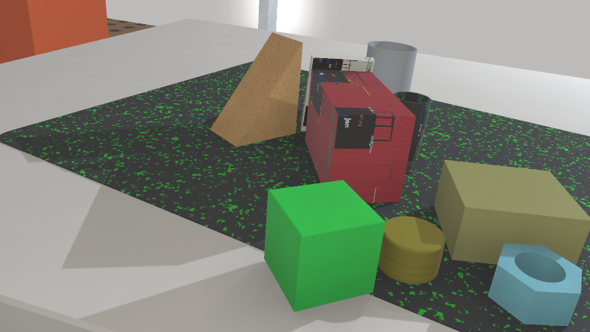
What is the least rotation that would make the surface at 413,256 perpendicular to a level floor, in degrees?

About 0 deg.

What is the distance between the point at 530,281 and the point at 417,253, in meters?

About 0.05m.

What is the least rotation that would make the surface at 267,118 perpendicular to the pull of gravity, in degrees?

About 90 deg.

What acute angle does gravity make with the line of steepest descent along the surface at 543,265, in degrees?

About 0 deg.

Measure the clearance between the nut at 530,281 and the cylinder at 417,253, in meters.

About 0.03m.

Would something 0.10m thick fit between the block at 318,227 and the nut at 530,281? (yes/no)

No.

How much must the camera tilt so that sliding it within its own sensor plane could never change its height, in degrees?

About 64 deg.

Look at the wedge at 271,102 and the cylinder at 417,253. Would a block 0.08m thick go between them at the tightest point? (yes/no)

Yes.

